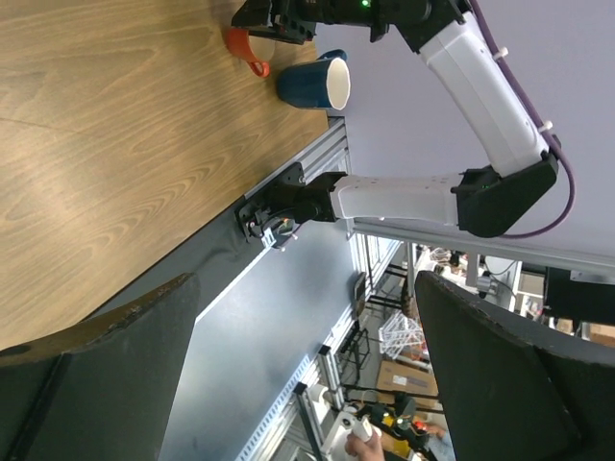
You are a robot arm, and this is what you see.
1. I need the actual distance from the dark blue white-lined mug at [313, 83] to the orange cup at [244, 46], not the on-screen one. (Unit: cm) Digits only.
13.1
2. The orange cup at [244, 46] or the dark blue white-lined mug at [313, 83], which one's closer?
orange cup
3. Kindly provide the distance between the surface at [296, 317] and the surface at [371, 356]. (Unit: cm) Digits only.
290.0
4. How far into the scene is the surface at [371, 356], counting from the camera, in cm? Digits only.
352.2
